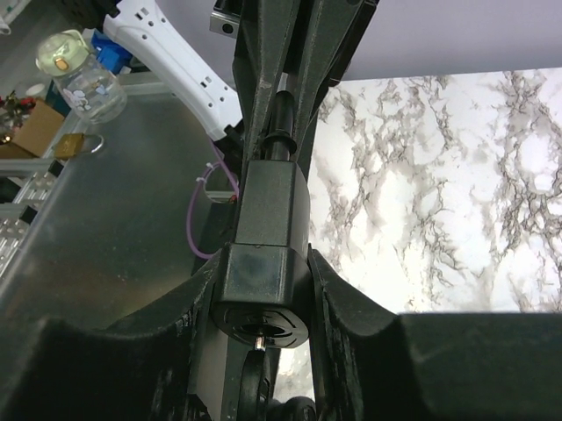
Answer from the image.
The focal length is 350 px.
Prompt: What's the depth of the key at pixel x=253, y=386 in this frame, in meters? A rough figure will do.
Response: 0.09 m, roughly.

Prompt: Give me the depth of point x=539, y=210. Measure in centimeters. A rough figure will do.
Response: Approximately 48 cm.

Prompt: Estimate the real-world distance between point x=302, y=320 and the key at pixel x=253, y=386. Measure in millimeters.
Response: About 22 mm apart.

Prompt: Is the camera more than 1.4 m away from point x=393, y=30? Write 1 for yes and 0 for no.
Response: 0

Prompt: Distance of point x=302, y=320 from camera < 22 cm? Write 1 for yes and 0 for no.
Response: 1

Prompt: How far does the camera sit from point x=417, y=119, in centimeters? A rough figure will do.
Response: The camera is 61 cm from point x=417, y=119.

